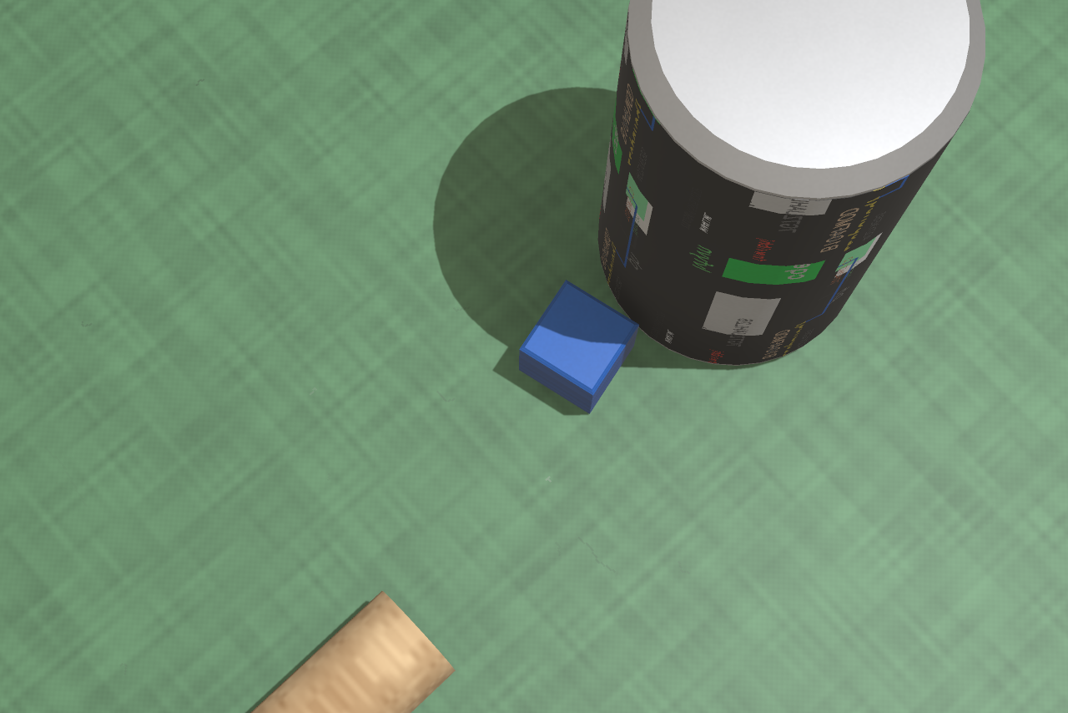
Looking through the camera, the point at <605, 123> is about 42.3 cm away.
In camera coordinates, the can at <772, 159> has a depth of 28.9 cm.
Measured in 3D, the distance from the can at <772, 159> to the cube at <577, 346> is 10.6 cm.
